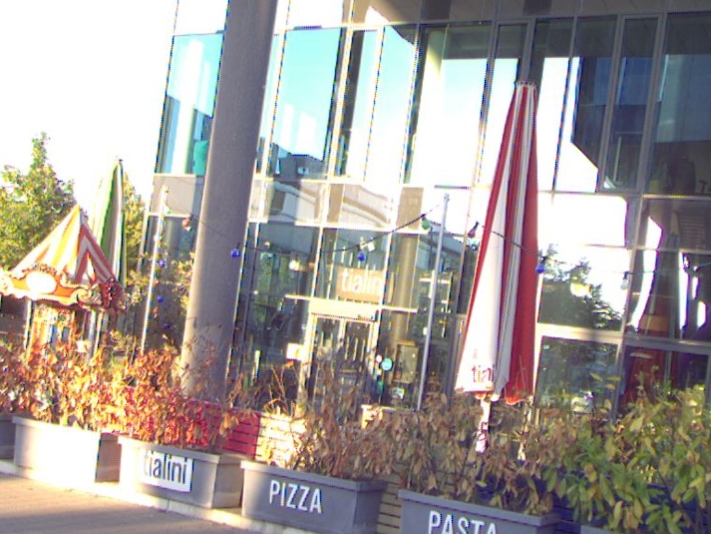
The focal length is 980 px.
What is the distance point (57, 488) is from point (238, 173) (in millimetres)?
4892

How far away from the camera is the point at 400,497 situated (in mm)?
7318

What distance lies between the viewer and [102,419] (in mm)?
8029

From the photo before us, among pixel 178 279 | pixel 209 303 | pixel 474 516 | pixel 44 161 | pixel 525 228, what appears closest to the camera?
pixel 474 516

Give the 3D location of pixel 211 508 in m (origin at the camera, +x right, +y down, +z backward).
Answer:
(-1.13, 1.82, -7.54)

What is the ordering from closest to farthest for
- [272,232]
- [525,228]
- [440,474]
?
[440,474] < [525,228] < [272,232]

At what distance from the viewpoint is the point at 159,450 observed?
7766 millimetres

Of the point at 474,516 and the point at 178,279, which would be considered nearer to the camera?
the point at 474,516

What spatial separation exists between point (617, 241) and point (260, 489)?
937 centimetres

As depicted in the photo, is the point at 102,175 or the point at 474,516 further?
the point at 102,175

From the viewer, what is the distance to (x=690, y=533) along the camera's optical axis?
6.45 metres

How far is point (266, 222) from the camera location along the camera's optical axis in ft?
59.1

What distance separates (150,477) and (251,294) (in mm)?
10303

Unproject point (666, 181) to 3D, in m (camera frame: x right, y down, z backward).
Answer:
(4.62, -1.20, -15.17)

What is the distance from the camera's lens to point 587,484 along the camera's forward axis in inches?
243

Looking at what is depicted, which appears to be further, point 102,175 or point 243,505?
point 102,175

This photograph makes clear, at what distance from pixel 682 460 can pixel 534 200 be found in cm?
505

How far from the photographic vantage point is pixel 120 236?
1534 cm

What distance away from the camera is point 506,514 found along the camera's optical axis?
6.47m

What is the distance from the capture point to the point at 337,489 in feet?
23.0

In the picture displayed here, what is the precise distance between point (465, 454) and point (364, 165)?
10986 millimetres

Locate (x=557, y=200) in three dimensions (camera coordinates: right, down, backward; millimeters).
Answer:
(3129, -980, -15687)

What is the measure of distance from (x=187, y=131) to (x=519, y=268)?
10523 mm
